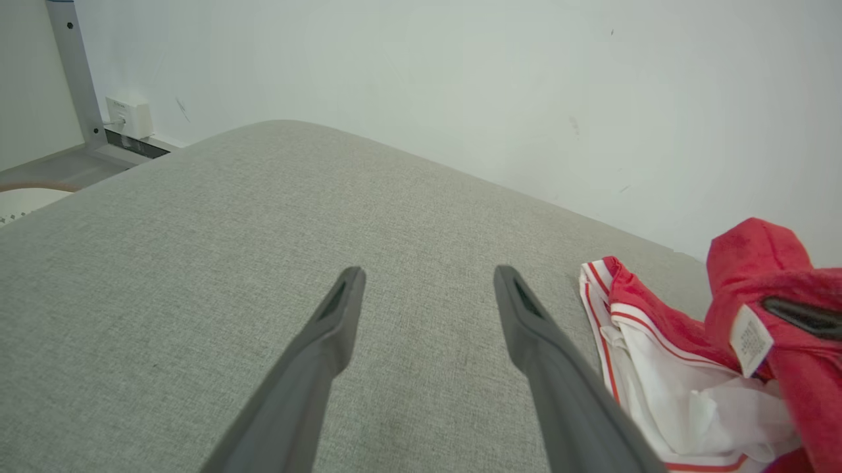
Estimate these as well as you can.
Toward the red garment located at 758,260, how far does the white care label located at 752,342 need to go in each camera direction: left/right, up/down, forward/back?
right by 19 millimeters / up by 42 millimeters / forward by 15 millimeters
Is the white care label located at 752,342 too wide to go between the gripper's fingers at their full opening of 30 millimeters? Yes or no?
no
